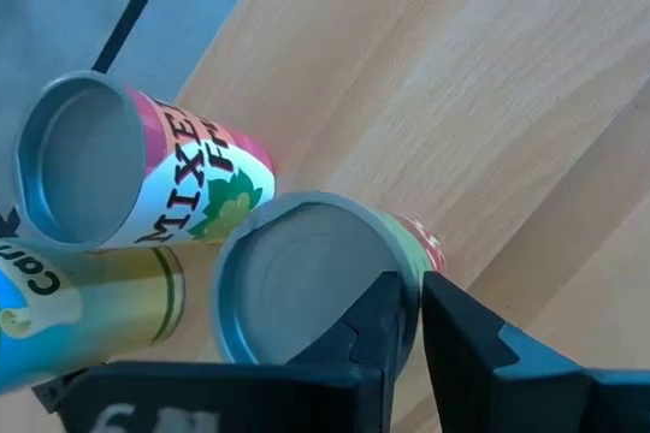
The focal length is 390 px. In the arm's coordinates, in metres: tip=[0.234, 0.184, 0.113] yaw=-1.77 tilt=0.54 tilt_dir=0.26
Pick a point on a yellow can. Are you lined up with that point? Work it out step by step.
Yellow can: pixel (92, 295)
Going straight down, the gripper lands at: (436, 280)
Gap right in the image ~ -0.149 m
Gap up in the image ~ -0.006 m
Image right, in the arm's axes = (cos(yaw), sin(yaw)) = (cos(-1.77), sin(-1.77)) = (-0.198, -0.980)
Image up, in the arm's axes = (-sin(yaw), cos(yaw)) = (0.980, -0.198)
Move = gap right * image right + gap up * image up = -0.149 * (-0.198, -0.980) + (-0.006) * (0.980, -0.198) = (0.024, 0.147) m
New position = tip + move = (0.234, 0.184) + (0.024, 0.147) = (0.258, 0.331) m
Distance to move = sqrt(0.024**2 + 0.147**2) = 0.149 m
Lined up (within 0.02 m)? 0.149 >= 0.02, so no
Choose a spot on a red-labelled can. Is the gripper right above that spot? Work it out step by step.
Red-labelled can: pixel (303, 283)
Going straight down, the gripper lands at: (436, 280)
Gap right in the image ~ -0.034 m
Gap up in the image ~ 0.001 m
Image right, in the arm's axes = (cos(yaw), sin(yaw)) = (cos(-1.77), sin(-1.77)) = (-0.198, -0.980)
Image up, in the arm's axes = (-sin(yaw), cos(yaw)) = (0.980, -0.198)
Move = gap right * image right + gap up * image up = -0.034 * (-0.198, -0.980) + 0.001 * (0.980, -0.198) = (0.008, 0.033) m
New position = tip + move = (0.234, 0.184) + (0.008, 0.033) = (0.242, 0.217) m
Distance to move = sqrt(0.008**2 + 0.033**2) = 0.034 m
Lined up (within 0.02 m)? 0.034 >= 0.02, so no
